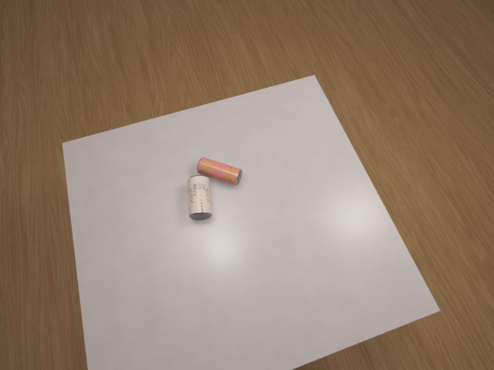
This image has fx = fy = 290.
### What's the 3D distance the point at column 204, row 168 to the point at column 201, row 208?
13.4 centimetres.

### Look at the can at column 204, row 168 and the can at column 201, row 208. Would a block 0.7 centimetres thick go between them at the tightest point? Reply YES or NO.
YES.

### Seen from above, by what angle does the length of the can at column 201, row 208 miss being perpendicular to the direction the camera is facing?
83 degrees.

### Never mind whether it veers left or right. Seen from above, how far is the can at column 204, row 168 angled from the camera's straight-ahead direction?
71 degrees.

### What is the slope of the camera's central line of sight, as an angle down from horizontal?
68 degrees.

